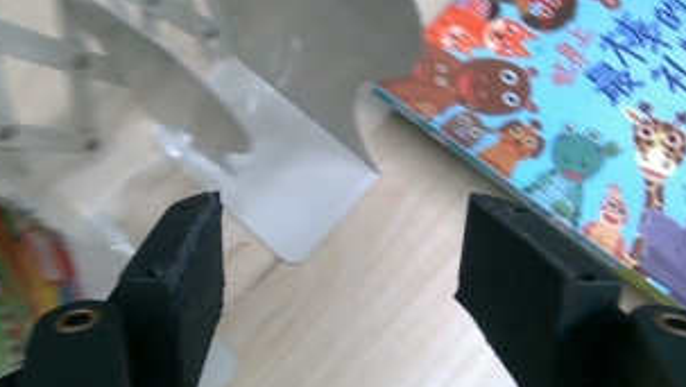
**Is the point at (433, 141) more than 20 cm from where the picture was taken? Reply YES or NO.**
YES.

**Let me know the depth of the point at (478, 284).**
Approx. 10.1 cm.

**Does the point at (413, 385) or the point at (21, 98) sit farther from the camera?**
The point at (21, 98).

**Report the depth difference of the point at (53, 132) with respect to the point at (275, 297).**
Approx. -5.1 cm.

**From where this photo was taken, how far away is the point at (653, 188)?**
Approx. 29.6 cm.

